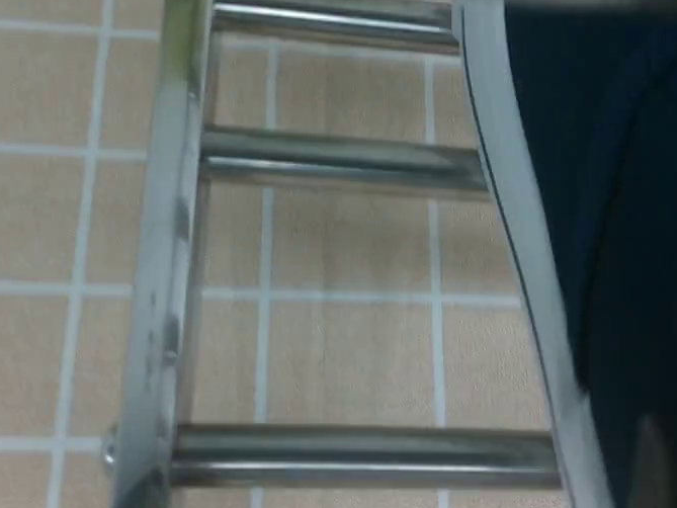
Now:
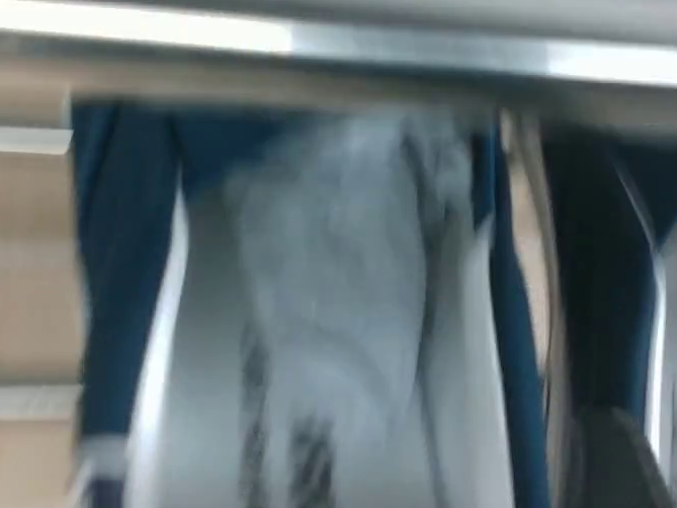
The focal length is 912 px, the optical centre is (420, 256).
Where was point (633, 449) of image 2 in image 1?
on the gripper
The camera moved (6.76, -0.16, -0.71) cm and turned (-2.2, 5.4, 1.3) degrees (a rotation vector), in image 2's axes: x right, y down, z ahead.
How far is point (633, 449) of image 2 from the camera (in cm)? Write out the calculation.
In image 1: it moves with the camera, so can't triangulate
Estimated depth ≈ 10.0 cm
